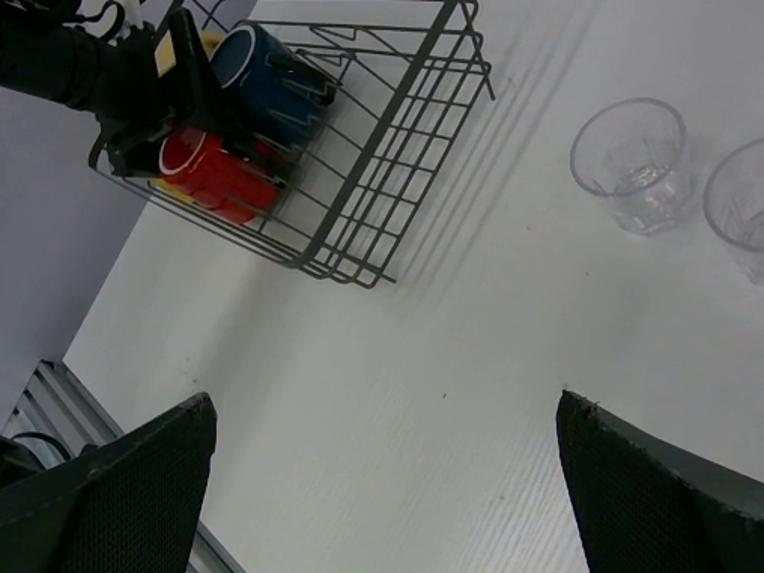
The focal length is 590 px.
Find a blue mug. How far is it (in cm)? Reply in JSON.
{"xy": [281, 92], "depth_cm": 54.2}
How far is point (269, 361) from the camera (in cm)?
53.9
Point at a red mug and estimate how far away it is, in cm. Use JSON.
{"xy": [229, 185], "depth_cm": 54.8}
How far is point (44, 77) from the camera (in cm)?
42.2
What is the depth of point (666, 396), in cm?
34.2
